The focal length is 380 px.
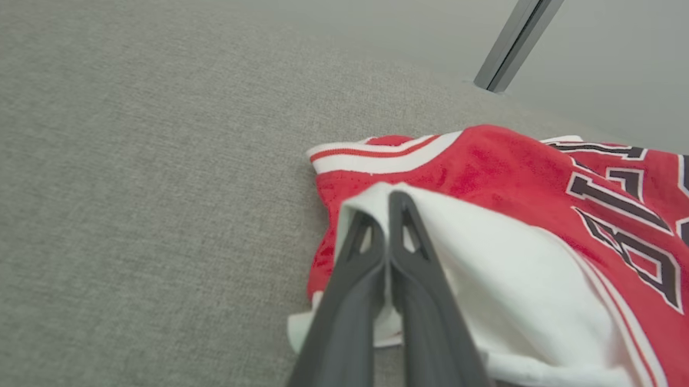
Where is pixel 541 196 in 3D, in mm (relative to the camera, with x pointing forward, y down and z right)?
(193, 2, 107)

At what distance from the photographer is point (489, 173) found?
197 mm

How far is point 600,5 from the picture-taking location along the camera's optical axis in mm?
517

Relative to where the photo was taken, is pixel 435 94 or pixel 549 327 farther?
pixel 435 94

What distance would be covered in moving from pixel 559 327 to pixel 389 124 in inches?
6.29

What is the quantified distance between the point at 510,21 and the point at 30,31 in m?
0.578

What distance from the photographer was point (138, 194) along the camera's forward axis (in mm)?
165

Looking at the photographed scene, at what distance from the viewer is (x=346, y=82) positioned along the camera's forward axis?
0.270 m

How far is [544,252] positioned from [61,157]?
0.196 metres

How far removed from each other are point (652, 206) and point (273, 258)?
0.219m

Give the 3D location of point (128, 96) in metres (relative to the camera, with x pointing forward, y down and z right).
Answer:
(0.204, -0.050, -0.110)

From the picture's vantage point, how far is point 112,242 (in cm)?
14.9

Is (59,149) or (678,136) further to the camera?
(678,136)

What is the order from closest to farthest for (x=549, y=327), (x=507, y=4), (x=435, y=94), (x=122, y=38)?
(x=549, y=327), (x=122, y=38), (x=435, y=94), (x=507, y=4)

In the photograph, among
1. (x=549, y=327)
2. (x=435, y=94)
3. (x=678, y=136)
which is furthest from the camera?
(x=678, y=136)

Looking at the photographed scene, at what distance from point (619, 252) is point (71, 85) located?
29.4 cm

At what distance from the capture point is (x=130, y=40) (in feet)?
0.794

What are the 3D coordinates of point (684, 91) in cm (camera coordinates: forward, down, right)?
(57.1, -17.9, 59.6)

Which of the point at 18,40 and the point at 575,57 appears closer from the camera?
the point at 18,40

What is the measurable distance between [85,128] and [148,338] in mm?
107

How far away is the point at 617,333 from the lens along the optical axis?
118mm

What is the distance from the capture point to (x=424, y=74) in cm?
31.8

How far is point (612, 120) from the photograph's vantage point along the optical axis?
0.636 m
